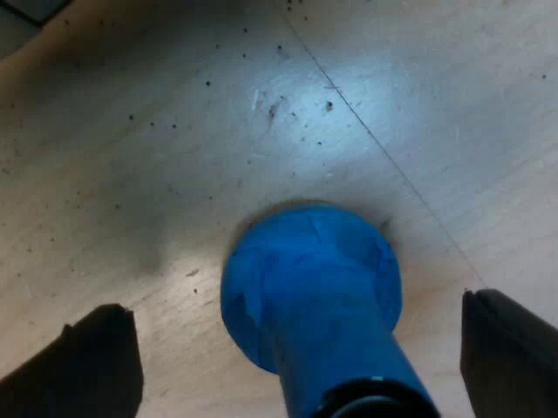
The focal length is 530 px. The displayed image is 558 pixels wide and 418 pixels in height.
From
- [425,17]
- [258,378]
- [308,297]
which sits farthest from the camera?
[258,378]

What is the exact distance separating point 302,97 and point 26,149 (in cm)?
7.0

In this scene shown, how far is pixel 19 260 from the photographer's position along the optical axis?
0.140m

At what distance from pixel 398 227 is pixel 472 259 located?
0.026 metres

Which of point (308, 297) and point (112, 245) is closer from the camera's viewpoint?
point (308, 297)

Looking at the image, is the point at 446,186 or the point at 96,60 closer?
the point at 96,60

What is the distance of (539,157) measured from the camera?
0.153m

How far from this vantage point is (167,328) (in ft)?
0.497

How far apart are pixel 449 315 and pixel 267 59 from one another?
9.4 centimetres

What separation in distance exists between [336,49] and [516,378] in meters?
0.088

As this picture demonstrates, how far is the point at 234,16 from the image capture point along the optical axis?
0.131 metres

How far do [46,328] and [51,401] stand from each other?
75 mm

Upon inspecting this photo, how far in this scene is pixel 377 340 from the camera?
4.01 inches

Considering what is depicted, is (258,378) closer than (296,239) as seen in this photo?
No

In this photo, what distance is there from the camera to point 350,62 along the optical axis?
0.138 m

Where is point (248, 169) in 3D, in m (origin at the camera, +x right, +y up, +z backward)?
(-0.010, 0.014, -0.142)

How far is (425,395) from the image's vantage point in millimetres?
90

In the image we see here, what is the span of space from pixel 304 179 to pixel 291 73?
1.11 inches

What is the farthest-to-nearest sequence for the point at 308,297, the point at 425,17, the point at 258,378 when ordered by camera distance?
the point at 258,378
the point at 425,17
the point at 308,297

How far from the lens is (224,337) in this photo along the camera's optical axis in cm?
15.5

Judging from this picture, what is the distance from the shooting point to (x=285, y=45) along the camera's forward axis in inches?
5.29

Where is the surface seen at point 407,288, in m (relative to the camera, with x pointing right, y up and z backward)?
(0.036, -0.020, -0.159)

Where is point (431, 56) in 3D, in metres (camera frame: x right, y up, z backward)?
(0.038, 0.044, -0.140)
